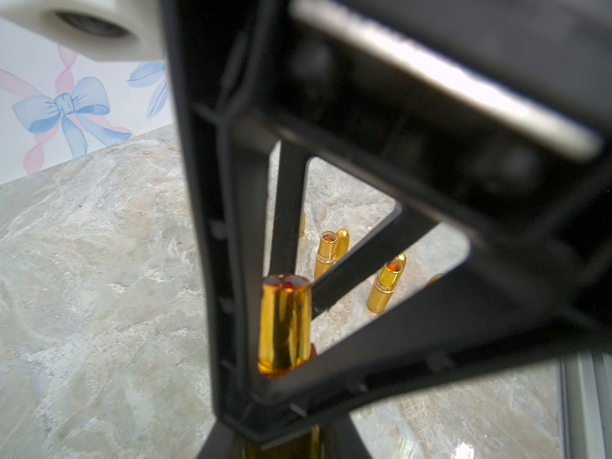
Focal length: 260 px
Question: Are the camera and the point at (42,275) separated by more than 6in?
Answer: Yes

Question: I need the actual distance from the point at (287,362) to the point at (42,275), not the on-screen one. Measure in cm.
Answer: 34.8

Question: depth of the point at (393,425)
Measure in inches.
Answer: 7.9

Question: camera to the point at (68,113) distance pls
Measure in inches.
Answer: 16.9

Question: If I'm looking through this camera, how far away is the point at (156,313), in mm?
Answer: 245

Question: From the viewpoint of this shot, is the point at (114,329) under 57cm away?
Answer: Yes

